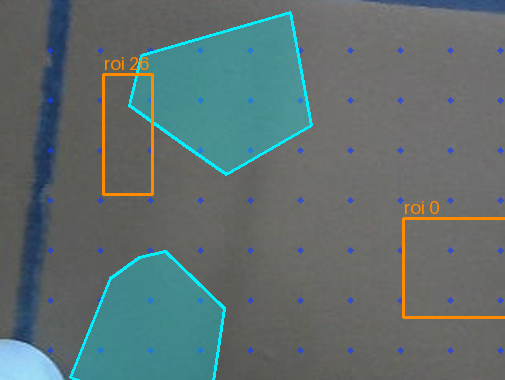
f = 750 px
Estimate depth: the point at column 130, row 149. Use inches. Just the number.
13.2
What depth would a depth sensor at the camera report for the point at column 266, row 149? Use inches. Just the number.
13.2
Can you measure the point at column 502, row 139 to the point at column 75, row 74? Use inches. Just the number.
7.6
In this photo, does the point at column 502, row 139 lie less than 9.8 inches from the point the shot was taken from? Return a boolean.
False
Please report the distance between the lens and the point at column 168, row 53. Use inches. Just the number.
13.2
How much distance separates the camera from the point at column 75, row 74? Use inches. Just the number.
13.2
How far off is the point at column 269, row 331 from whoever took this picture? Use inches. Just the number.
13.3
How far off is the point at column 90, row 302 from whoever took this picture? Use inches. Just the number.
13.2
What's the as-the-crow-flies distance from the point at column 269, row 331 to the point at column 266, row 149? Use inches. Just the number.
3.2
